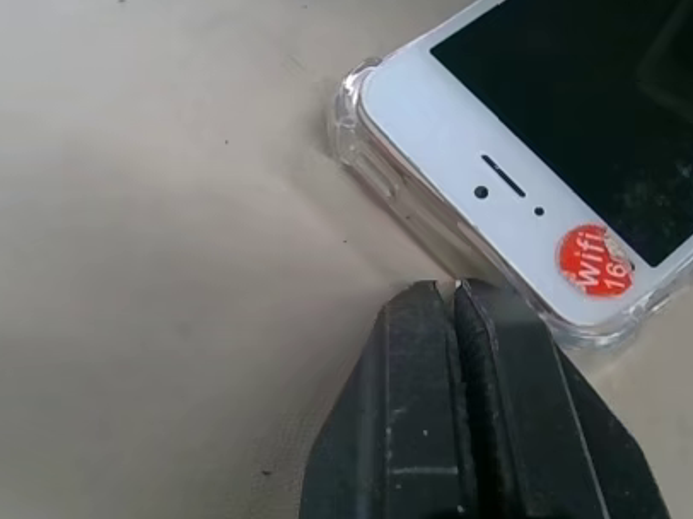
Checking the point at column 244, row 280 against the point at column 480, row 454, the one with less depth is the point at column 480, row 454.
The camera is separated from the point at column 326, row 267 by 10.8 cm.
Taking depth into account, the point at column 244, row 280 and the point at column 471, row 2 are 6.8 cm apart.
